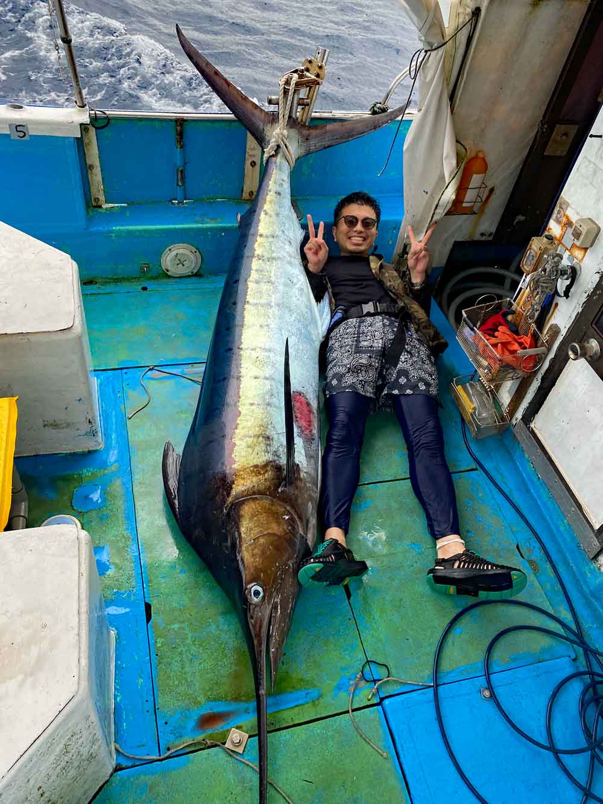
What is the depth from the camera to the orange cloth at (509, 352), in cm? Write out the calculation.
Edges: (482, 336), (537, 356)
Real size parallel to the image plane ≈ 26.8 cm
Size in the image = √((537 - 482)² + (356 - 336)²) = 59 px
Focal length ≈ 540 px
Distance = focal length × real size / size in the image = 540 × 26.8 / 59 = 245.3 cm
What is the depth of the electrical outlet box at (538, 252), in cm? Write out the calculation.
Edges: (551, 235), (521, 270)
Real size parallel to the image plane ≈ 20.2 cm
Size in the image = √((551 - 521)² + (270 - 235)²) = 46 px
Distance = focal length × real size / size in the image = 540 × 20.2 / 46 = 237.1 cm
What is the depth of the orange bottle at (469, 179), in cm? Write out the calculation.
Edges: (481, 151), (459, 215)
Real size parallel to the image plane ≈ 41.0 cm
Size in the image = √((481 - 459)² + (215 - 151)²) = 68 px
Distance = focal length × real size / size in the image = 540 × 41.0 / 68 = 325.6 cm
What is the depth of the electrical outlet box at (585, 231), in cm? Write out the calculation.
Edges: (585, 217), (585, 249)
Real size parallel to the image plane ≈ 12.7 cm
Size in the image = 249 - 217 = 32 px
Distance = focal length × real size / size in the image = 540 × 12.7 / 32 = 214.3 cm
